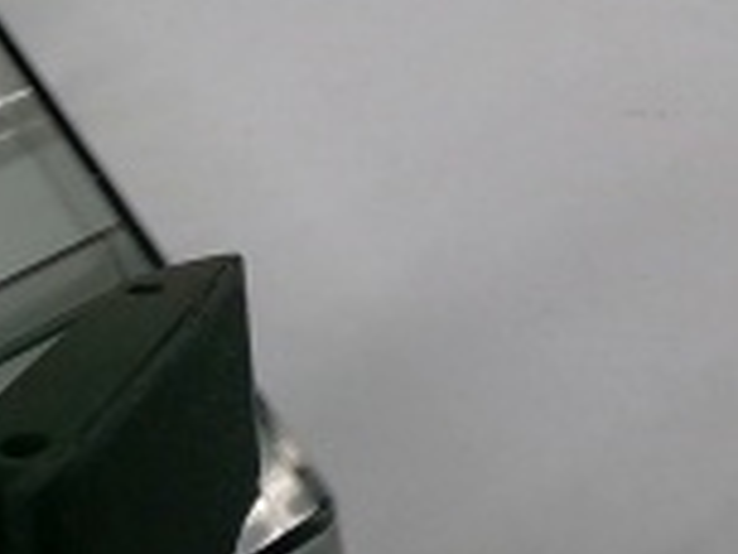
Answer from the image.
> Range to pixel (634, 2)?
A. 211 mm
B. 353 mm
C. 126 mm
A
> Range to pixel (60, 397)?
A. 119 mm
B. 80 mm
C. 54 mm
B
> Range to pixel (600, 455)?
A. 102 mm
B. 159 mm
B
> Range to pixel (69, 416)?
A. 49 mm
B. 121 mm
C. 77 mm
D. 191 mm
C
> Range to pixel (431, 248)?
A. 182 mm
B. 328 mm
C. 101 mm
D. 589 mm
A
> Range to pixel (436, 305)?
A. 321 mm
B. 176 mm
B
